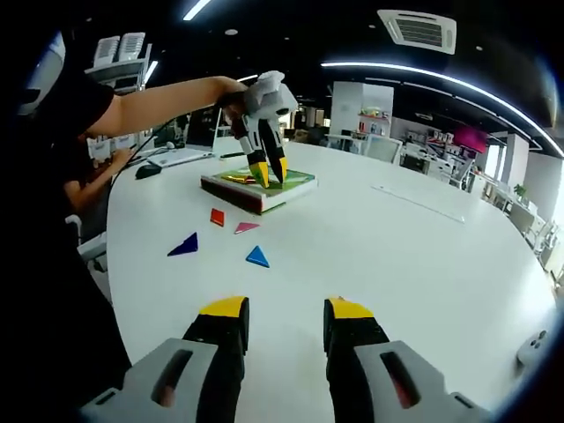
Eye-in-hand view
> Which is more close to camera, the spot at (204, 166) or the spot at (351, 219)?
The spot at (351, 219)
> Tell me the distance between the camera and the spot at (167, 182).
45.3 centimetres
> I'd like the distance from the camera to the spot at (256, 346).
12.0 centimetres
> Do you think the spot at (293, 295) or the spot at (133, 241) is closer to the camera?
The spot at (293, 295)
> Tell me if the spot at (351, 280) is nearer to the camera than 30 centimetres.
Yep
